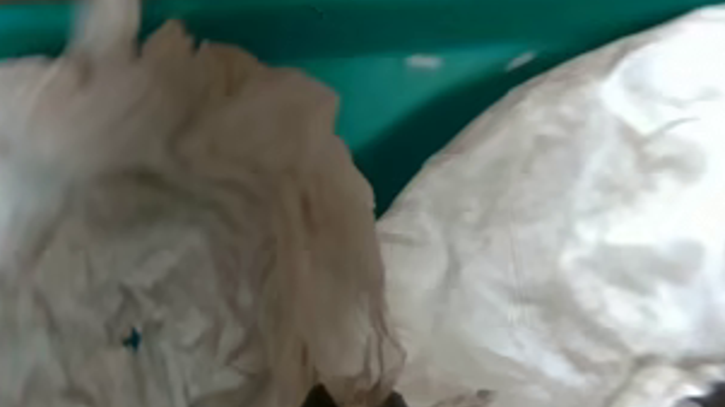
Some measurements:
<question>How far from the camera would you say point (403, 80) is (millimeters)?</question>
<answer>158</answer>
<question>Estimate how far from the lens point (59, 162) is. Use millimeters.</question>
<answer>146</answer>
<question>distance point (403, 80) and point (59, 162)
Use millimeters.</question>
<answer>68</answer>
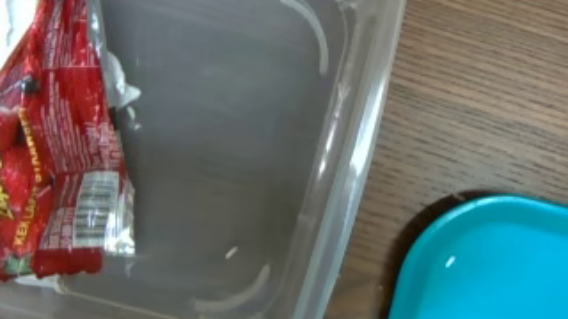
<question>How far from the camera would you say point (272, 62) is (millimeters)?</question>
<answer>267</answer>
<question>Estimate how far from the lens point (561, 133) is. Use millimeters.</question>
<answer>256</answer>
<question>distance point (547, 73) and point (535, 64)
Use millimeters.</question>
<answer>7</answer>
